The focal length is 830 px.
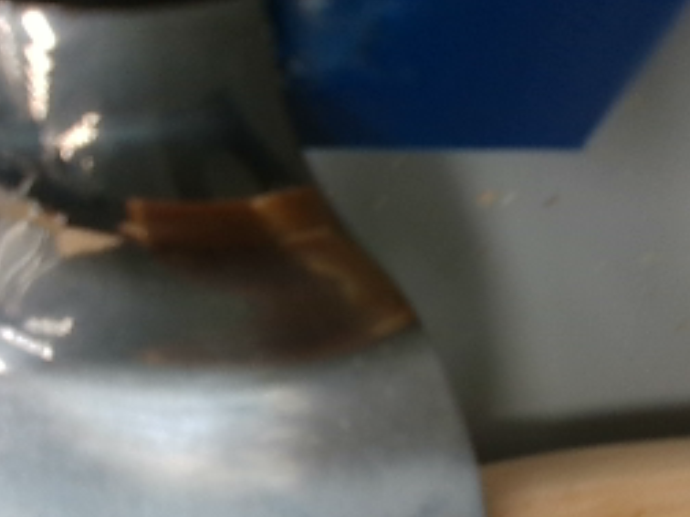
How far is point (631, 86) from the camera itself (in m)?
0.098

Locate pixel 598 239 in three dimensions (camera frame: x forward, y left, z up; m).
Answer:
(0.103, -0.031, 0.002)

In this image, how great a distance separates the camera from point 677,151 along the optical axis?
0.331 feet

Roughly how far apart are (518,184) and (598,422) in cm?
3.4

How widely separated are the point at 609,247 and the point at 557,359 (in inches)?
0.62

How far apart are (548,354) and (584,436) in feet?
0.042

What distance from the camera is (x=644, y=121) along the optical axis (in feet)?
0.327

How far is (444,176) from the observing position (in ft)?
0.328

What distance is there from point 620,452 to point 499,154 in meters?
0.038

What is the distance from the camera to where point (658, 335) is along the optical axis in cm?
10.7

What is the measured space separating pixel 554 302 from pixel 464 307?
0.012 meters

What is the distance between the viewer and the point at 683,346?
10.7 cm

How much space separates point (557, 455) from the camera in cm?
9.8

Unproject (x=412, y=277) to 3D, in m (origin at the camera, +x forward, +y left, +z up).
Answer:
(0.103, -0.008, -0.002)

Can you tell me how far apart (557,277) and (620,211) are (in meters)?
0.011

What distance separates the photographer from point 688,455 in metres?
0.094

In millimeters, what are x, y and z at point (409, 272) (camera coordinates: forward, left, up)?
(103, -8, -2)

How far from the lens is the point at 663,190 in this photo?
10.2 cm
